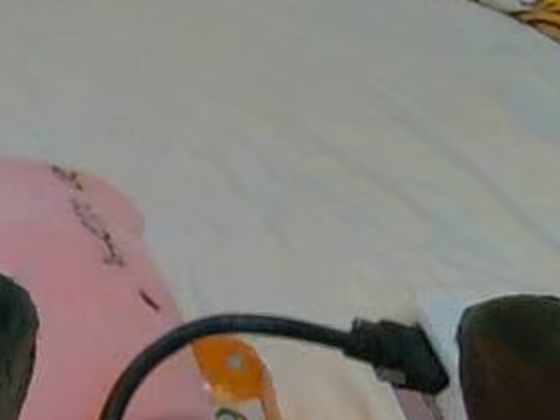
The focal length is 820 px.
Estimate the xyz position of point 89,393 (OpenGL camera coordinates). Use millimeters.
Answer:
(-53, -51, -225)

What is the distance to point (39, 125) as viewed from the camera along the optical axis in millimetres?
644

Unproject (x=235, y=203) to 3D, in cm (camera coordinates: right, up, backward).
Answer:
(-3.0, 0.4, -55.2)

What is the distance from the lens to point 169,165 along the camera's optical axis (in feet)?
1.951

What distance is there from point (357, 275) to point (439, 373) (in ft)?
0.852

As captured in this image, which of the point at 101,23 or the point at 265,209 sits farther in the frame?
the point at 101,23

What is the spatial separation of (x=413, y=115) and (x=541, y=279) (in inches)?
9.23

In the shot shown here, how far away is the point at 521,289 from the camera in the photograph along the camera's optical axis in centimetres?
48.6

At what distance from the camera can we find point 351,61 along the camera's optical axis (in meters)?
0.800

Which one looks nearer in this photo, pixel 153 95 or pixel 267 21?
pixel 153 95

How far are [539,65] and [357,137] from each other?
25.8 centimetres

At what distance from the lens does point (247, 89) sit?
727 mm

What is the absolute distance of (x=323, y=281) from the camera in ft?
1.570

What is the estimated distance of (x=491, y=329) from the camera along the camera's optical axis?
100 mm

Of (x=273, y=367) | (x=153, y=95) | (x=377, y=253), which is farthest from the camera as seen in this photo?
(x=153, y=95)

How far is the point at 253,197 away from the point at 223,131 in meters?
0.107

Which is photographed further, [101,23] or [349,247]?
[101,23]

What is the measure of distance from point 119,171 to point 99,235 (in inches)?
11.30

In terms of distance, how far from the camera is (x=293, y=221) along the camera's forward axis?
21.09 inches

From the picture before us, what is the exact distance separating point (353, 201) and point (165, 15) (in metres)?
0.407

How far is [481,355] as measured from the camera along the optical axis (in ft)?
0.334

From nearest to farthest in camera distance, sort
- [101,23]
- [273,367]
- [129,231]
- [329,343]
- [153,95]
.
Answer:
[329,343], [129,231], [273,367], [153,95], [101,23]

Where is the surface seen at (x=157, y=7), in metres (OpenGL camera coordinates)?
(-0.135, 0.222, -0.898)
